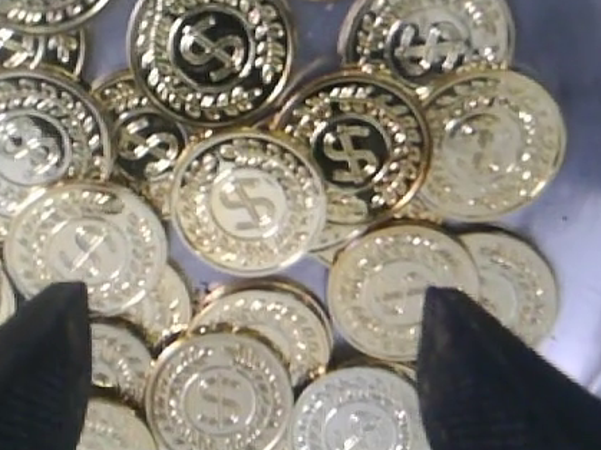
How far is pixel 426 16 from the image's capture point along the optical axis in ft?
0.464

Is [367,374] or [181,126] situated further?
[367,374]

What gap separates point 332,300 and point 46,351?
0.082 metres

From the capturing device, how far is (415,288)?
16.5 cm

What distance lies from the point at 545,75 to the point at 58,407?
11.2 centimetres

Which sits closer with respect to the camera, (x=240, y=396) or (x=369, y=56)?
(x=369, y=56)

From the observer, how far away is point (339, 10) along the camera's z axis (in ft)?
0.462

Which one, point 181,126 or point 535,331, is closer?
point 181,126

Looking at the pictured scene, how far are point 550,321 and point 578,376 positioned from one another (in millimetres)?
14

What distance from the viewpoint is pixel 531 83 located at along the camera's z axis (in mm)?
147

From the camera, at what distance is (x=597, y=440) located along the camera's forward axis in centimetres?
7.9

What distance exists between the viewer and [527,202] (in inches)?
6.22

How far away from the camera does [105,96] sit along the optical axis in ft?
0.470

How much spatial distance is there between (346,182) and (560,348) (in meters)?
0.066

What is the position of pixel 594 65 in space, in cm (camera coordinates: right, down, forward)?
(6.0, -3.3, 14.6)

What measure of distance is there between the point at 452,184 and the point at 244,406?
71 mm

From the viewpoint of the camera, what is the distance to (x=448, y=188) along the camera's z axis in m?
0.156

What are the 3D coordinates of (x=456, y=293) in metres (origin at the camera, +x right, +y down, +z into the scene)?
(0.025, 0.011, 0.118)

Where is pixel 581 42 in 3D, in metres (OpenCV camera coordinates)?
(0.057, -0.037, 0.144)

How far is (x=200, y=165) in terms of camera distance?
0.491 ft

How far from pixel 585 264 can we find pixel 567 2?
0.059 meters
